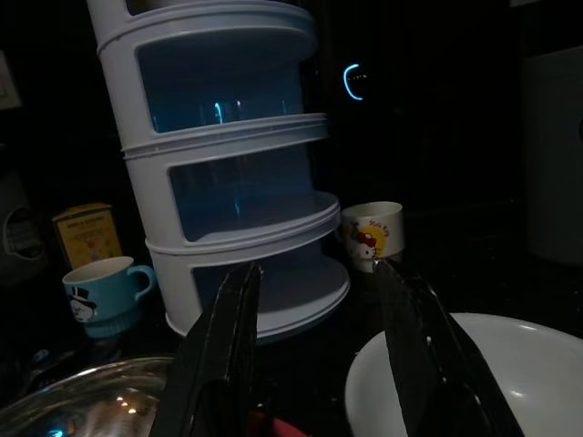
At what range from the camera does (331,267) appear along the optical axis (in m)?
0.503

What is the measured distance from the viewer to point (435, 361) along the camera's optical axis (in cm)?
6.8

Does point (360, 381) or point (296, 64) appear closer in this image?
point (360, 381)

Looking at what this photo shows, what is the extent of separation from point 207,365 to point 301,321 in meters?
0.341

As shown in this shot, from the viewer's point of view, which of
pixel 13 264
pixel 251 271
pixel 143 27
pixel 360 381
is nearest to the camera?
pixel 251 271

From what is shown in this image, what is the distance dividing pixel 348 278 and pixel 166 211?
241mm

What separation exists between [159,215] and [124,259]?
0.584ft

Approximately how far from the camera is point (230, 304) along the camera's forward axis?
3.13 inches

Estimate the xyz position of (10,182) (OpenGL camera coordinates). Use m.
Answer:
(-0.366, 0.046, -0.469)

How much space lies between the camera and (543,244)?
0.454 meters

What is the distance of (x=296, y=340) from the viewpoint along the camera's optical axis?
386 mm

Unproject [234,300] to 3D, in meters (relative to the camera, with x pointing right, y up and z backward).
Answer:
(-0.013, -0.018, -0.080)

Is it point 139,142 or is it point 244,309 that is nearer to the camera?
point 244,309

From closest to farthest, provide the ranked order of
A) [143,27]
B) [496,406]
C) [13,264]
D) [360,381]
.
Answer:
[496,406], [360,381], [143,27], [13,264]

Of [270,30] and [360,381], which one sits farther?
[270,30]

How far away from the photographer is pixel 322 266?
1.664 feet

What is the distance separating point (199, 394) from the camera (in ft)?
0.205

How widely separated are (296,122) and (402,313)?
318 mm

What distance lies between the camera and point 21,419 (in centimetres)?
24.0

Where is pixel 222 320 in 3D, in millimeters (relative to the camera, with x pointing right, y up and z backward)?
(-15, -21, -76)

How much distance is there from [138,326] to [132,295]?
40 mm

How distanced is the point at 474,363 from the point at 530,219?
18.80 inches

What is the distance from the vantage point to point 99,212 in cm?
51.9
